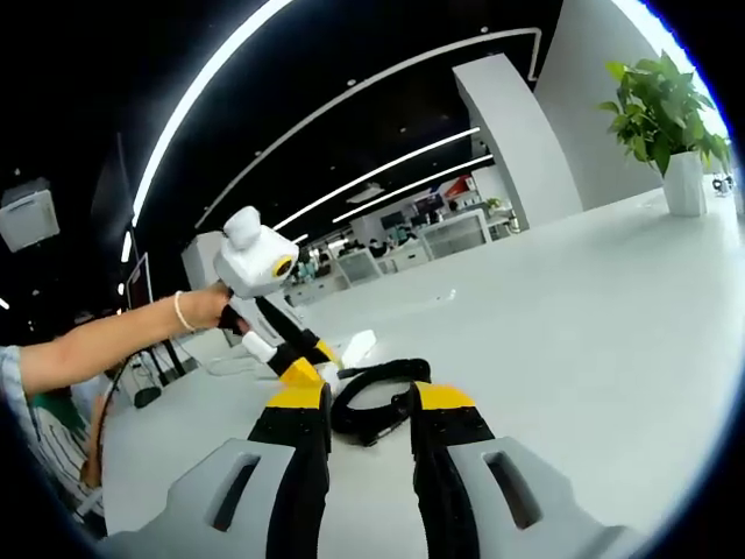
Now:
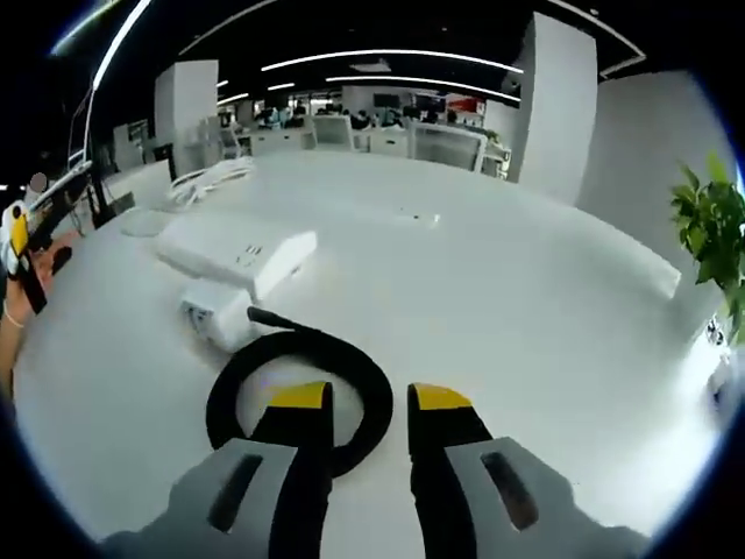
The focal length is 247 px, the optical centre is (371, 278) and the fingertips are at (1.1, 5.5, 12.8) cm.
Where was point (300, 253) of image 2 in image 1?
[366, 344]
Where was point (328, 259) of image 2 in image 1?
[386, 344]
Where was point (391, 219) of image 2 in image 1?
[422, 307]
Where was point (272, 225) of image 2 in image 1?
[339, 336]
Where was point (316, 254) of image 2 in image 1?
[377, 344]
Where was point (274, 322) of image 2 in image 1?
[354, 373]
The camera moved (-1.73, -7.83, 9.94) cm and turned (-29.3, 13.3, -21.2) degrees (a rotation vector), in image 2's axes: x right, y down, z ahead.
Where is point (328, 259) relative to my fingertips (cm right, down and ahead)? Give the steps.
Same point in image 1: (386, 344)
Lens distortion: small
Without the rotation = (386, 344) rotated by (29.3, -13.3, 21.2) degrees = (327, 207)
Disparity in y = 207 - 259 = -52 px
Pixels from centre = 207 - 278 = -71 px
Depth = (focal length × move down - pixels from centre × move ahead) / disparity = (247 × (-7.83) - (-71) × 9.94) / (-52) = (-1934.01 - (-705.74)) / (-52) = -1228.27 / (-52) = 23.6 cm
Right of the camera = (x - centre x) × depth / focal length = (328 - 371) × 23.6 / 247 = -4.1 cm
Down from the camera = (y - centre y) × depth / focal length = (259 - 278) × 23.6 / 247 = -1.8 cm
From the fingertips = (right, down, depth) - fingertips = (-4.1, -1.8, 23.6) - (1.1, 5.5, 12.8) = (-5.2, -7.3, 10.8) cm
Is that point where the fingertips would close? no
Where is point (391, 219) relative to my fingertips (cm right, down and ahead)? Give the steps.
Same point in image 1: (422, 307)
Lens distortion: too large to triangulate
Estimated depth ≈ 32.8 cm
Right of the camera ≈ 2.8 cm
Down from the camera ≈ -8.1 cm
From the fingertips = (right, down, depth) - fingertips = (2.8, -8.1, 32.8) - (1.1, 5.5, 12.8) = (1.7, -13.6, 20.0) cm
Is that point where the fingertips would close? no
